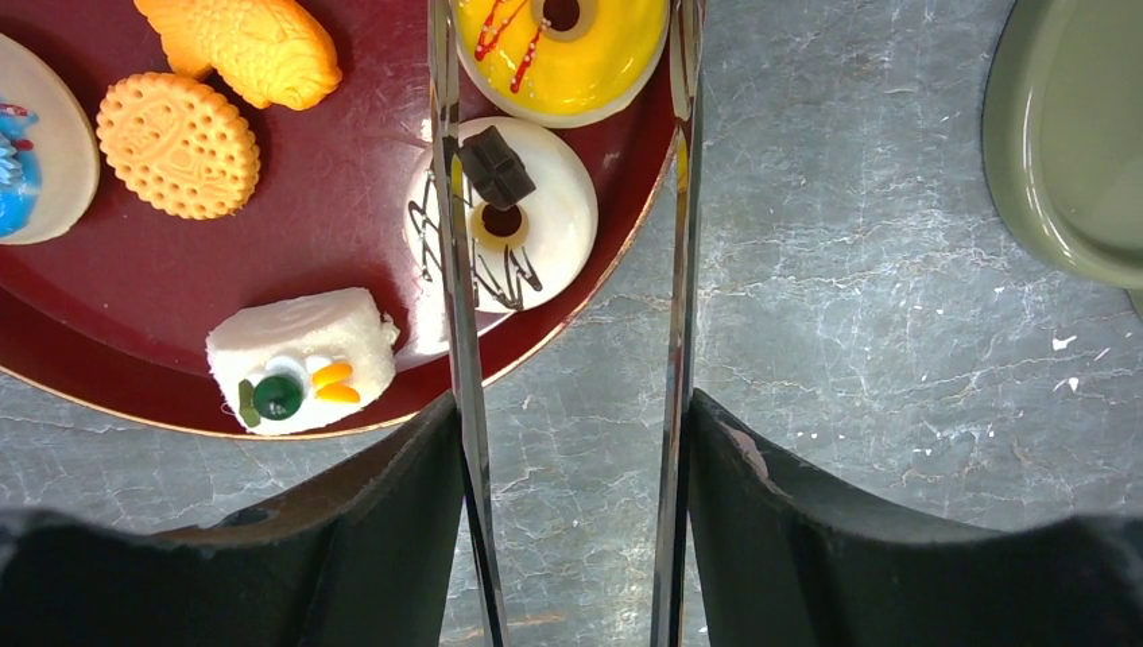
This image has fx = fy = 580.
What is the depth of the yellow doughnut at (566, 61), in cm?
17.6
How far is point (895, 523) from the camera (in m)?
0.065
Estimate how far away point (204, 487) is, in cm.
26.4
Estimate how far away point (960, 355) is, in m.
0.262
